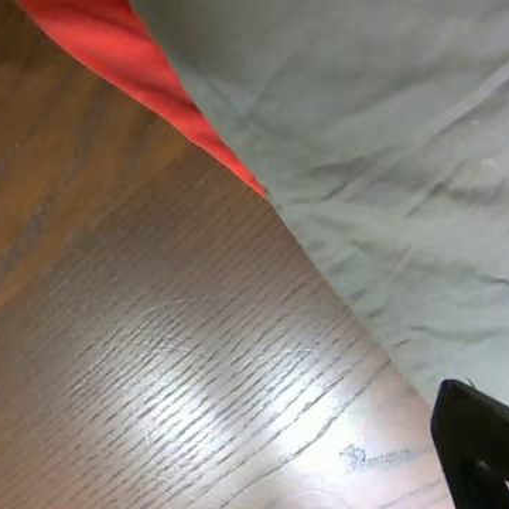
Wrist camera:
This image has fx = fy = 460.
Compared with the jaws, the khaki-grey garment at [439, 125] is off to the right.
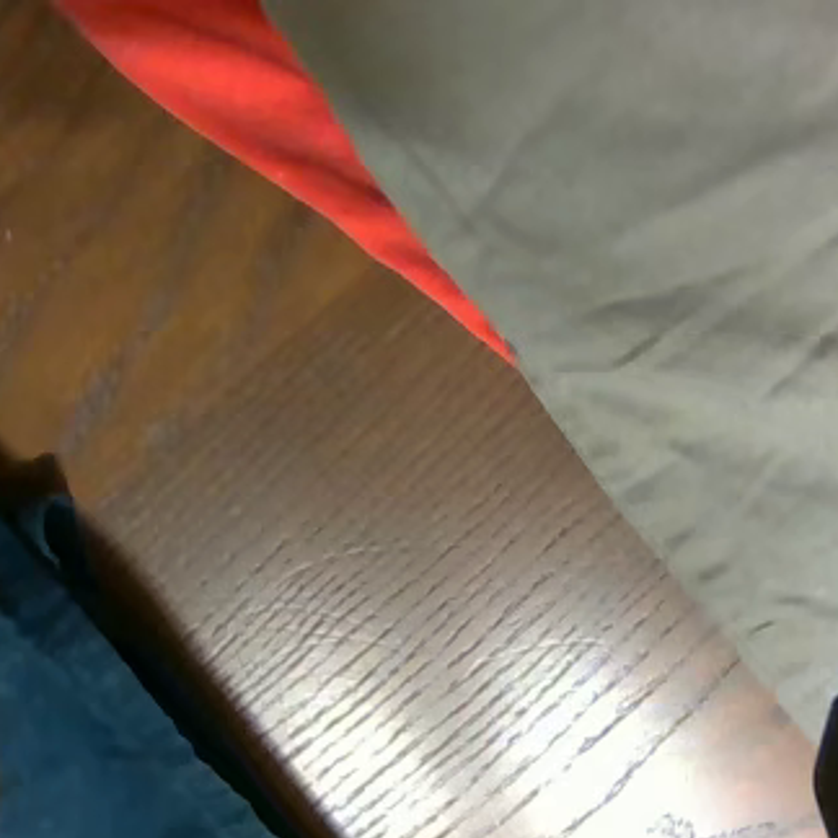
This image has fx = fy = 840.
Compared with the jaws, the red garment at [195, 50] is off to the left.
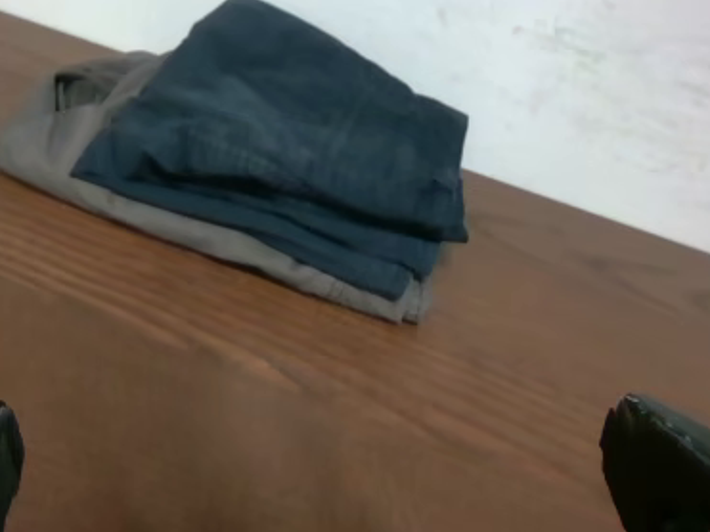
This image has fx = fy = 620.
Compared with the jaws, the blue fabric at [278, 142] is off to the left.
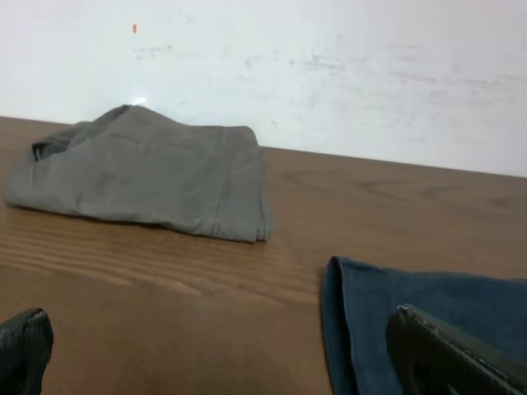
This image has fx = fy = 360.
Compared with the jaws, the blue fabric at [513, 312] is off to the right.
